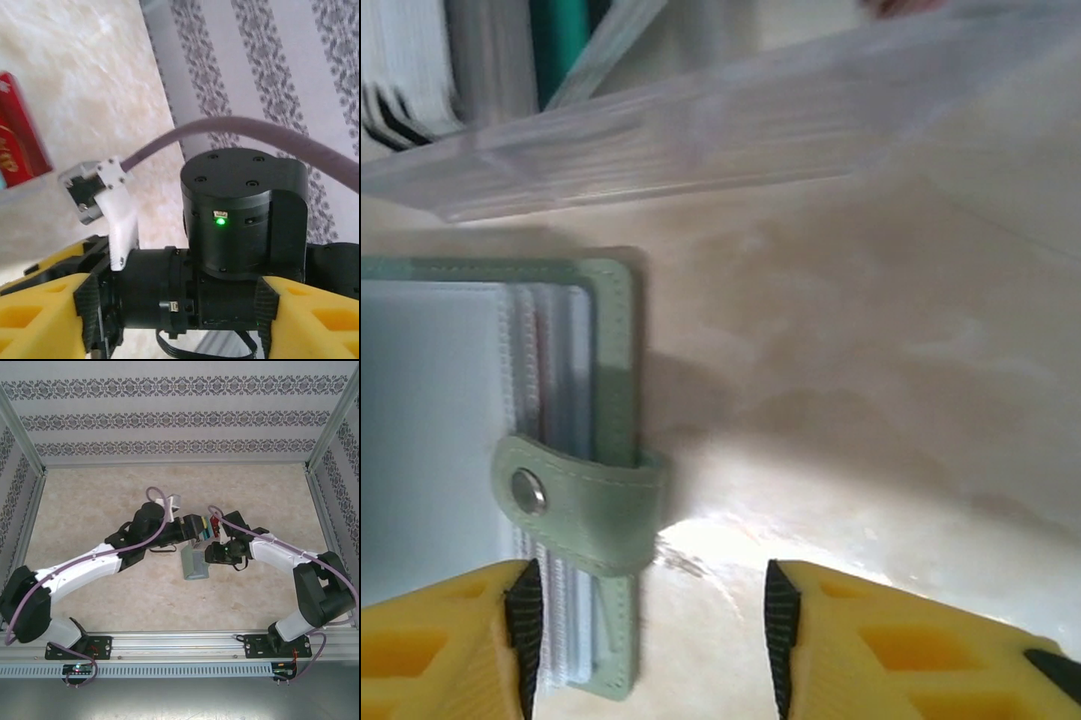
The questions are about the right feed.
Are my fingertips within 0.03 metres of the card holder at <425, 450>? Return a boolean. False
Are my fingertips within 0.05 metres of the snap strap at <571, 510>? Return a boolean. True
